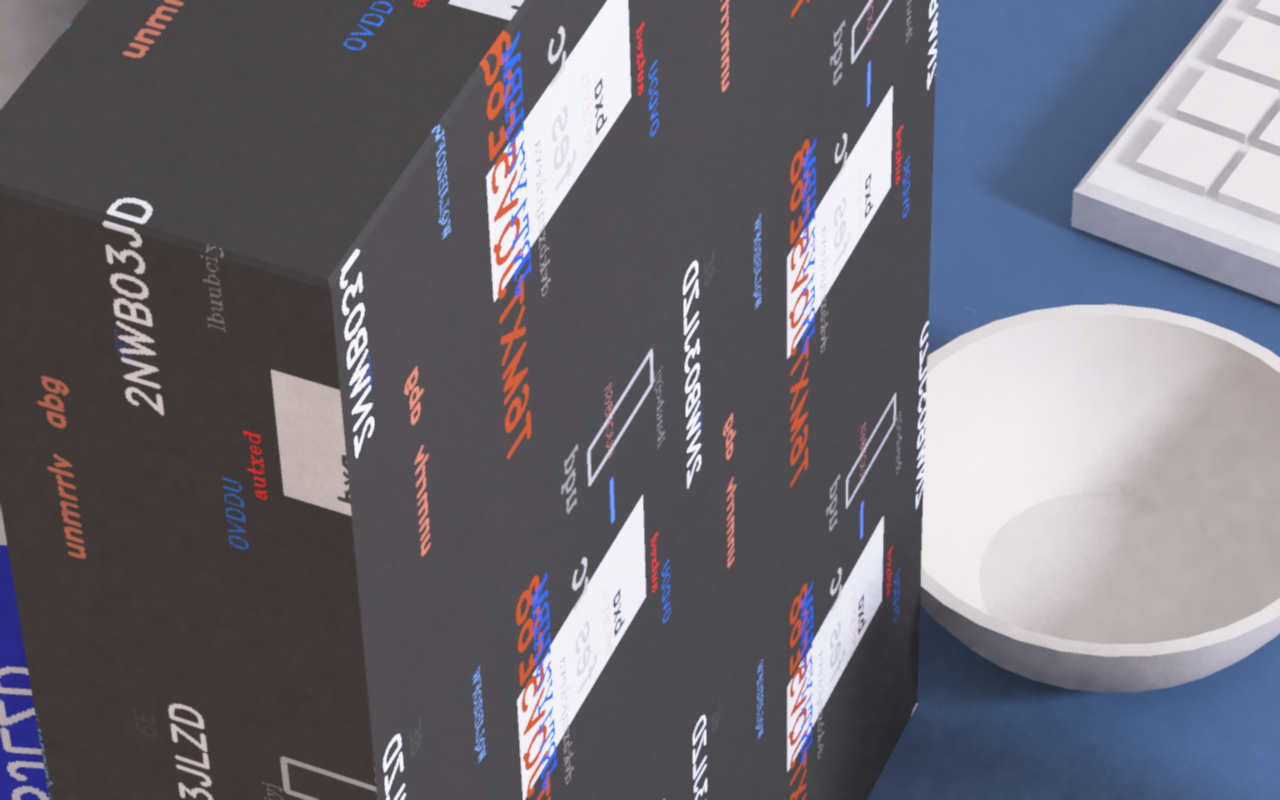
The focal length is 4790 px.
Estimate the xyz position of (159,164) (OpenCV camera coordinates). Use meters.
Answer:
(-0.059, -0.029, 0.591)

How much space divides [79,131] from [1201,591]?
15.09 inches

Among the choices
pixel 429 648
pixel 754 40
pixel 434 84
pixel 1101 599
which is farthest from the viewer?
pixel 1101 599

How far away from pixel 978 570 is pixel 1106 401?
0.146 feet

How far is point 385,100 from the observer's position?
59.8 cm

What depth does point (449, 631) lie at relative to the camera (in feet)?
2.130

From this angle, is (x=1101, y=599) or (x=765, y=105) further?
(x=1101, y=599)

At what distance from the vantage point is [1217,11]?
1.036 m

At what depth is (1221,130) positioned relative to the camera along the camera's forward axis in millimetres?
1005

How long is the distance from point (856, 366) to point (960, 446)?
13.7 centimetres

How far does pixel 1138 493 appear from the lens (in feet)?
3.102

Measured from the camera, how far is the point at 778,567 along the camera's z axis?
31.27 inches

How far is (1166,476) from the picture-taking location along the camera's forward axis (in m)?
0.945

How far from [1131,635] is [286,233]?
1.216 feet

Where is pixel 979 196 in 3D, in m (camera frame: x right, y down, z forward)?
(0.072, -0.043, 1.015)

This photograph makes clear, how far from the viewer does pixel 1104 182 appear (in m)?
0.997

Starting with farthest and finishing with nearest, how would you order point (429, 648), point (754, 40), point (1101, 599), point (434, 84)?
point (1101, 599)
point (754, 40)
point (429, 648)
point (434, 84)

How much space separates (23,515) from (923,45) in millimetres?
216

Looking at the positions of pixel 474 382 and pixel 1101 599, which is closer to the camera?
pixel 474 382

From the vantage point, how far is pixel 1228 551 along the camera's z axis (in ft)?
3.061

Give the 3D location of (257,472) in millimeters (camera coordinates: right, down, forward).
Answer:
(-48, 9, 604)

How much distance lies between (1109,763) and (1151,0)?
0.224 meters

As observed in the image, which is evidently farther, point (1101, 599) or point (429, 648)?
point (1101, 599)
